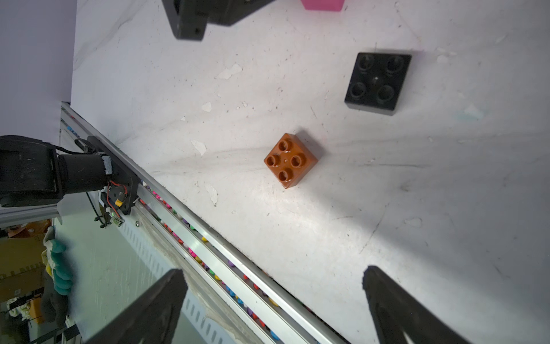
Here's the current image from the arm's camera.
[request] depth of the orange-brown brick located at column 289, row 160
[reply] about 15.8cm
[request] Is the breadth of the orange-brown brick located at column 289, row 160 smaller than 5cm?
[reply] yes
